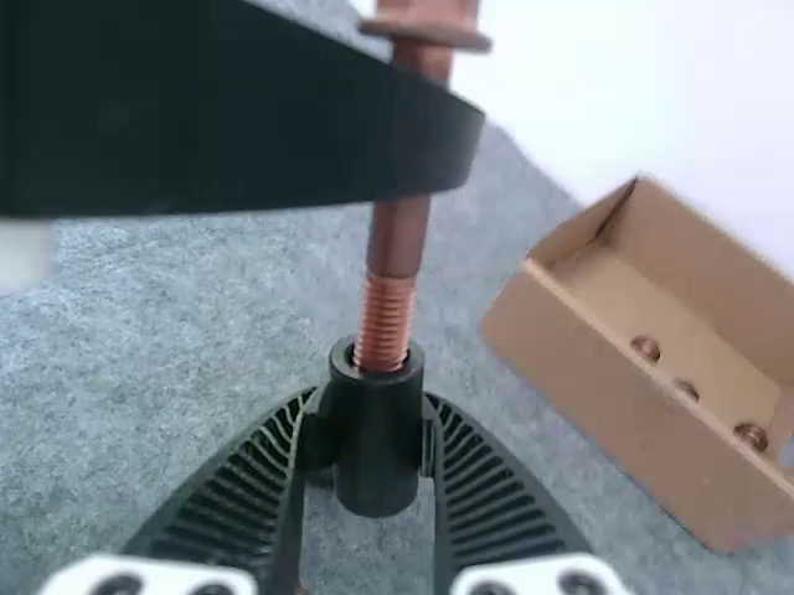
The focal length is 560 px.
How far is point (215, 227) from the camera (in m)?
0.347
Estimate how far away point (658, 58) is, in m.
0.440
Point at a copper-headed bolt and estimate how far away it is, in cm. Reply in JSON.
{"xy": [651, 347], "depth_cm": 38.2}
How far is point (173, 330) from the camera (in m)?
0.295
